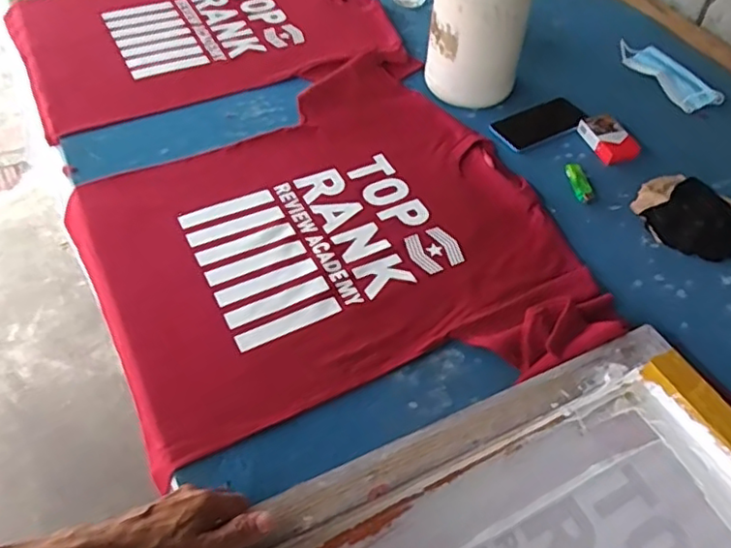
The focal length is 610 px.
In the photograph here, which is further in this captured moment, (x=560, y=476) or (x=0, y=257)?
(x=0, y=257)

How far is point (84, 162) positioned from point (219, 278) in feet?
0.996

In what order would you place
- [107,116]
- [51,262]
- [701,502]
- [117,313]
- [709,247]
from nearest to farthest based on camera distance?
[701,502]
[117,313]
[709,247]
[107,116]
[51,262]

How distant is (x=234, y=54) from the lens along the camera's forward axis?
1.103 m

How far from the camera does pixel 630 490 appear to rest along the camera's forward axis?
60.6cm

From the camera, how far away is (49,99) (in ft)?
3.109

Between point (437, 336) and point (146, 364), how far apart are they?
335 millimetres

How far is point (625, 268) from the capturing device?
2.654ft

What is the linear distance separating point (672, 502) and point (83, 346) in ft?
5.057

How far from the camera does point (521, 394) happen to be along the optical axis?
0.637m

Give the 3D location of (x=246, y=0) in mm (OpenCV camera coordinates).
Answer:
(-237, -547, 1226)

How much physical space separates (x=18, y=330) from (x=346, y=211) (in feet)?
4.342

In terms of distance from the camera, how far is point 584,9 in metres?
1.172

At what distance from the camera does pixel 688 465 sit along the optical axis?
0.632 m

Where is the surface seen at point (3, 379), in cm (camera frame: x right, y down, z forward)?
(-97.1, 28.2, 166.8)

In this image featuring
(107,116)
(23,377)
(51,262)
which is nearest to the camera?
(107,116)

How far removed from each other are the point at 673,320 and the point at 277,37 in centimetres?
83.1

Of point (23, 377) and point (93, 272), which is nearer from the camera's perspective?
point (93, 272)

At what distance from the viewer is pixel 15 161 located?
2168 millimetres

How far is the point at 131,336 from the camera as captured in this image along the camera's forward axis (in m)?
0.718

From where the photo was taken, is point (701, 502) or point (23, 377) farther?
point (23, 377)

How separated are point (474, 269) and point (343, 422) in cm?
27.6

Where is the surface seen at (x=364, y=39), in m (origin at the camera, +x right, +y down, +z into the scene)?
(-0.001, -0.422, 1.095)
